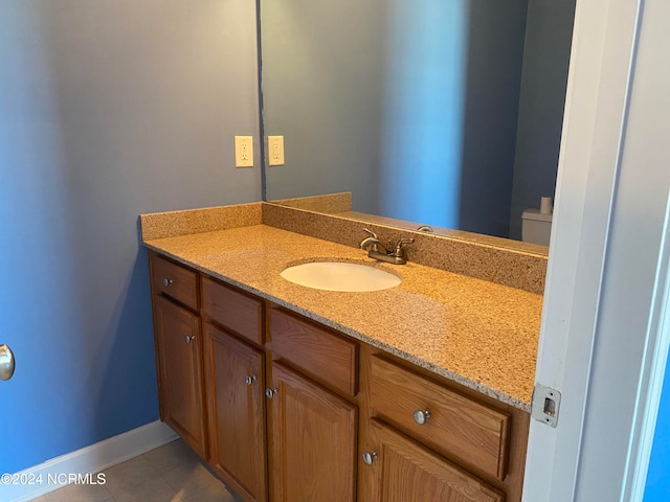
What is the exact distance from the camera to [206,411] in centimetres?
172

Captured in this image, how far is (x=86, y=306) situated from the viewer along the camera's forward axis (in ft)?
5.90

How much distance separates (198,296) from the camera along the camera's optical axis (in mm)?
1657

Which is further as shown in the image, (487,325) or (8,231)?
(8,231)

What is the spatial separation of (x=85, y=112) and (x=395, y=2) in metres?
1.11

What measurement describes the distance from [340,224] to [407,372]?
954mm

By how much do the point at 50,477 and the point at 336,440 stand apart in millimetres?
1248

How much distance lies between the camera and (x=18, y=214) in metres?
1.61

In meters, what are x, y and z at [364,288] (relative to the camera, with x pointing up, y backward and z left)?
(-0.12, -1.59, -0.09)

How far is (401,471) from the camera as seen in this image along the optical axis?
105 centimetres

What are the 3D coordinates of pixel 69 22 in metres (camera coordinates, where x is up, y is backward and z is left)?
(0.73, -1.61, 0.85)

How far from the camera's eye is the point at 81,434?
6.11 feet

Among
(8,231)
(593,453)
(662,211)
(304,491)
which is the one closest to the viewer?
(662,211)

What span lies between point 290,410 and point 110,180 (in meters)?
1.04

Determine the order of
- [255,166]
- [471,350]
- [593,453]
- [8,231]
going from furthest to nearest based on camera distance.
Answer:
[255,166] → [8,231] → [471,350] → [593,453]

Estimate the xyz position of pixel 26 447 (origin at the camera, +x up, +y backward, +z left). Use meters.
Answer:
(-0.69, -1.75, 1.08)

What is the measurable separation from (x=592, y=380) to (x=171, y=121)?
1.72 meters

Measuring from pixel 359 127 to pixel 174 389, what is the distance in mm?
1220

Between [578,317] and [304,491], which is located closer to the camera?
[578,317]

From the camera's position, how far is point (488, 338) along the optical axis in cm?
102

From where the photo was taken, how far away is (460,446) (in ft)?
3.01

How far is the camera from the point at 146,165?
72.4 inches
